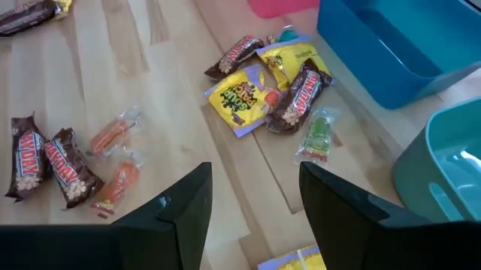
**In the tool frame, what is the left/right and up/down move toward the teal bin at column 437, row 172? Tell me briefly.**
Shift 5.2 inches to the right and 1.3 inches down.

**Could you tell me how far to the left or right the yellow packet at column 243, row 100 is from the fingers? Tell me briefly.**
Maybe 0.3 inches to the left.

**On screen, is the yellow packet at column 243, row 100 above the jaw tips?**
Yes.

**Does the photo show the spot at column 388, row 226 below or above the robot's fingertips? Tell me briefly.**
The spot at column 388, row 226 appears below the robot's fingertips in the photo.

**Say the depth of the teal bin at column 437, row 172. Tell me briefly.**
About 6.9 inches.

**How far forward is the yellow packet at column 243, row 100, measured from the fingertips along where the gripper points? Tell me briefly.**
Close to 7.2 inches.

